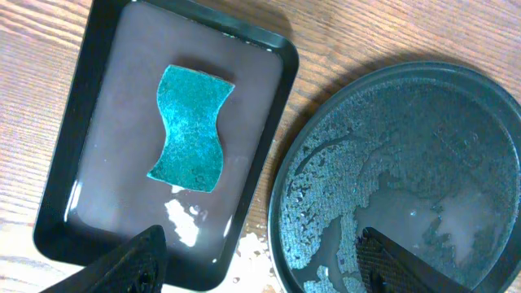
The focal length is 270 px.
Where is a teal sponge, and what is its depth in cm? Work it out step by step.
Location: (191, 129)
Edge pixels: (181, 187), (198, 71)
Size in pixels = sqrt((198 - 181)**2 + (187 - 71)**2) = 117 px
Actual size ~ 11.4 cm
Distance = focal length * actual size / size in pixels = 270 * 11.4 / 117 = 26.3 cm
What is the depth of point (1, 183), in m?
0.271
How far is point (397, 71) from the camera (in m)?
0.295
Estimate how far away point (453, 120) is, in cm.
32.2
